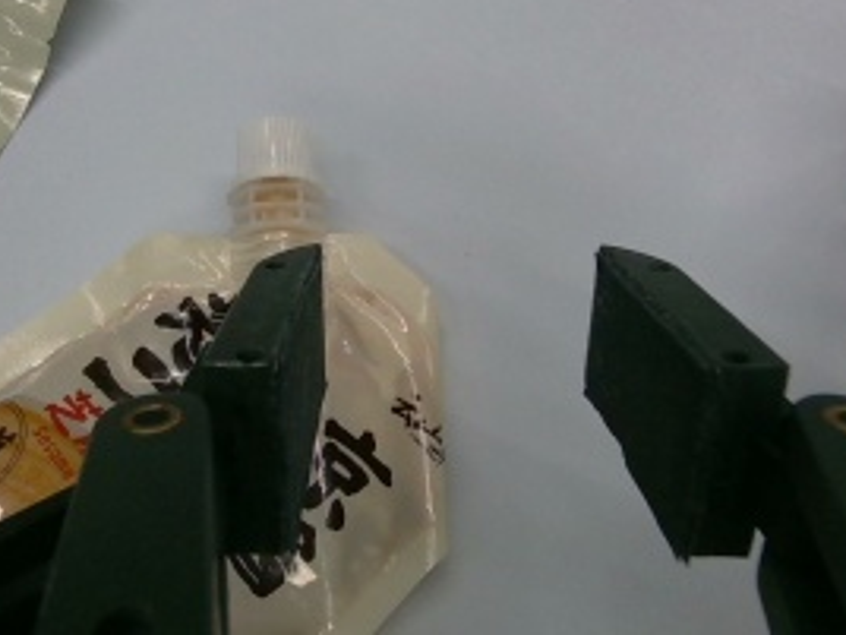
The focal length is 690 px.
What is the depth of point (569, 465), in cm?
14.3
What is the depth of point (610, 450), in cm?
14.5
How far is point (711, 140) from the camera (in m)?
0.196
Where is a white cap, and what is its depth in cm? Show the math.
Position in the image: (273, 140)
Edge pixels: (238, 150), (310, 150)
Apparent size = 310 - 238 = 72 px
True size ≈ 1.9 cm
Distance from the camera = focal length · true size / apparent size = 690 · 1.9 / 72 = 18.2 cm
